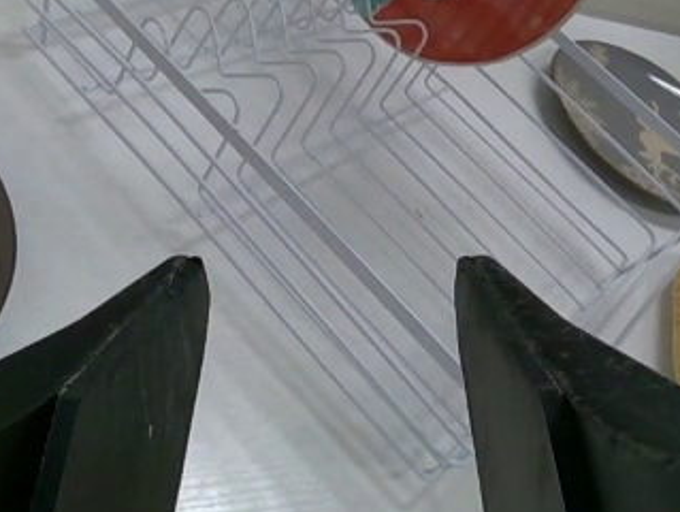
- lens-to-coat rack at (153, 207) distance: not found
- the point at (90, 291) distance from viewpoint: 45cm
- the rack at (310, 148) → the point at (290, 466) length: 23cm
